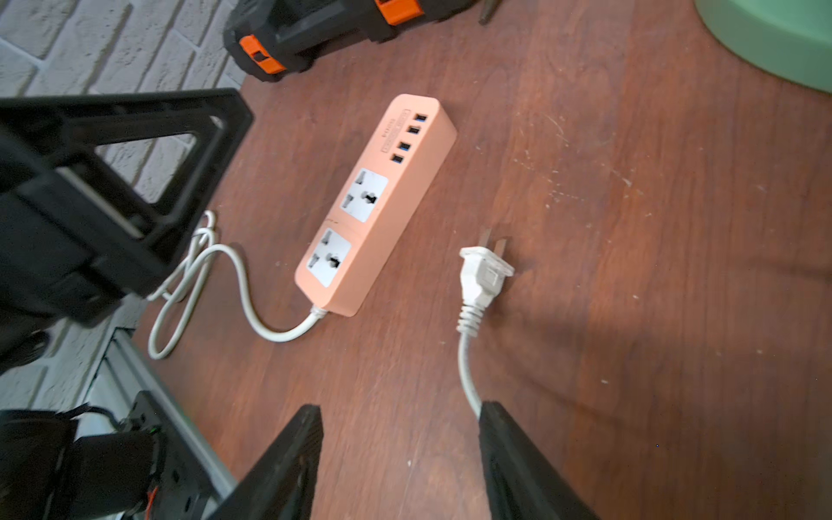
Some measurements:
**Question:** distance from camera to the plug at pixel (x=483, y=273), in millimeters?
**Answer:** 155

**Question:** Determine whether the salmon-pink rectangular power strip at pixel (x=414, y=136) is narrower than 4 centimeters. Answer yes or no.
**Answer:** No.

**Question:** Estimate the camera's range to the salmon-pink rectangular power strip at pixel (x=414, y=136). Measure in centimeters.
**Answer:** 20.2

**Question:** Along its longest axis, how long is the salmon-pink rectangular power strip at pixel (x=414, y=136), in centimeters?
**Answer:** 15.7

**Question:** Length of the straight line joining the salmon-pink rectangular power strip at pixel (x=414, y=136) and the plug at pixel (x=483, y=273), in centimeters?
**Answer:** 10.4

